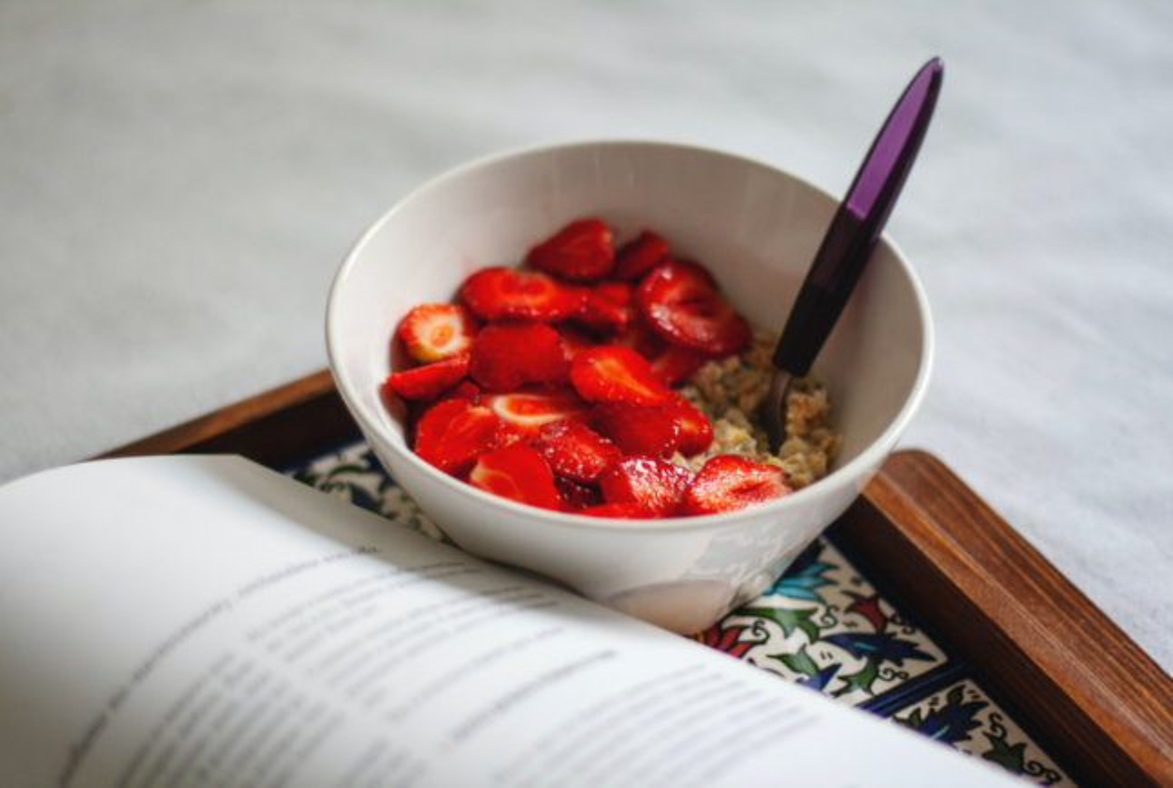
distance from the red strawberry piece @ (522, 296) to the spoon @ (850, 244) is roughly 3 inches
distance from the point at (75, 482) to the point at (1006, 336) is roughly 11 inches
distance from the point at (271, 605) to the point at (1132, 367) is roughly 11 inches
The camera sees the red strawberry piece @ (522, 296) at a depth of 12 inches.
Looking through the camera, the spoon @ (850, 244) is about 11 inches away.
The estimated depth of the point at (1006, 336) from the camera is 15 inches.
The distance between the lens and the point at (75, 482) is 10 inches.
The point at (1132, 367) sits 14 inches from the camera.
